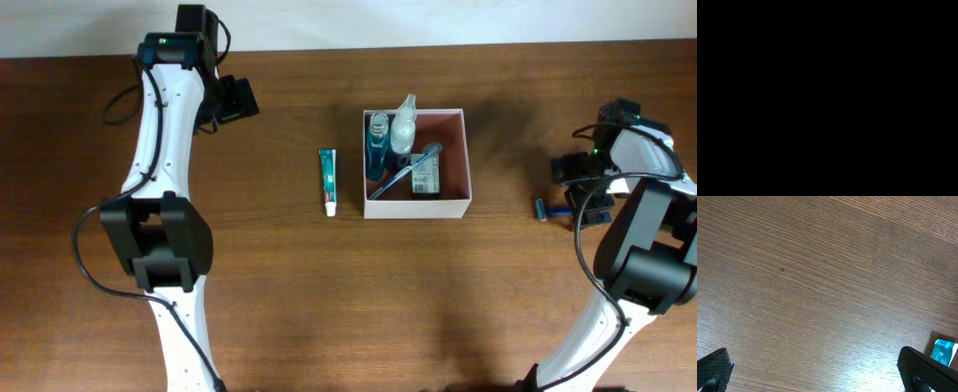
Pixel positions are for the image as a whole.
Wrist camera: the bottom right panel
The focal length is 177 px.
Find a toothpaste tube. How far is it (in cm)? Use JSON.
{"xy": [944, 351], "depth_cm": 23.1}
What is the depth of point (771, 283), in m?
0.214
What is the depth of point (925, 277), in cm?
21.8
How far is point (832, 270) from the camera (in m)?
0.213
